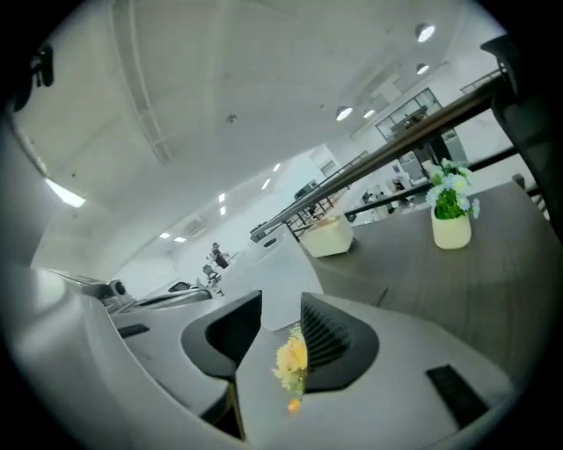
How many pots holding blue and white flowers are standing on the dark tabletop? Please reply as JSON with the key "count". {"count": 1}
Work out how far the dark railing at (x=396, y=147) is from pixel (x=266, y=284). Roughly is fine. Answer in a sentence. Going straight from the dark railing at (x=396, y=147) to pixel (x=266, y=284) covers 660 millimeters.
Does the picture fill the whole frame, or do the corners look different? The corners are black, as the wide-angle lens leaves a rounded dark border around the view.
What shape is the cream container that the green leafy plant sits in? It is a rounded, cup-like pot.
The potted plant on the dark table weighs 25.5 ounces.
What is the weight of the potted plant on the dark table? 25.5 ounces
